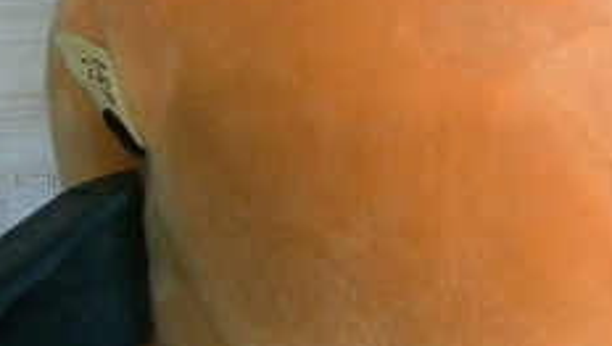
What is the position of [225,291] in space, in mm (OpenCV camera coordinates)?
(-9, 14, 68)

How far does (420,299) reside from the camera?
0.060m

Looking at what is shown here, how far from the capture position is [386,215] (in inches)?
2.47

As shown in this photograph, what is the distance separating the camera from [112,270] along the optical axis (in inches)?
2.99

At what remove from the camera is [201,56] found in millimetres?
73

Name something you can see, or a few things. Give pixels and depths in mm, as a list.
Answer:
- orange plush [423, 159]: 63 mm

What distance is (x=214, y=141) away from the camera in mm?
71

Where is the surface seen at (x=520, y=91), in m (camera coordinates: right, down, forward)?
(0.025, -0.009, 0.064)

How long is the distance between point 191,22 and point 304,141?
0.022 meters

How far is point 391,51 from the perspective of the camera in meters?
0.066

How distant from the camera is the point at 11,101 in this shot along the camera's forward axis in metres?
0.165

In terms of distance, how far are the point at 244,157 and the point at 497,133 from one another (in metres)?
0.029

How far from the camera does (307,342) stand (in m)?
0.063
